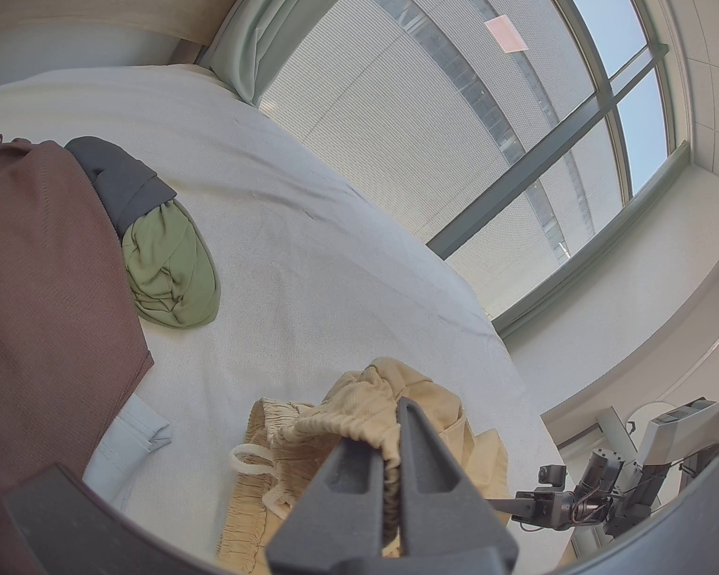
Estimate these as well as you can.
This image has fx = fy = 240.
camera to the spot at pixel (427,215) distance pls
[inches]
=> Roughly 55.1 in.
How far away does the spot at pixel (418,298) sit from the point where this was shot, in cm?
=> That's 70.0 cm.
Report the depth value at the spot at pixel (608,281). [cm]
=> 131.9 cm from the camera.
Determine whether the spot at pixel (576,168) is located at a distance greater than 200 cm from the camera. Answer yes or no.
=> No
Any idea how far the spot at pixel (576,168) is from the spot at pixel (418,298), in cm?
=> It comes to 156.4 cm.
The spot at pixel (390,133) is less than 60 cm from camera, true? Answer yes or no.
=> No
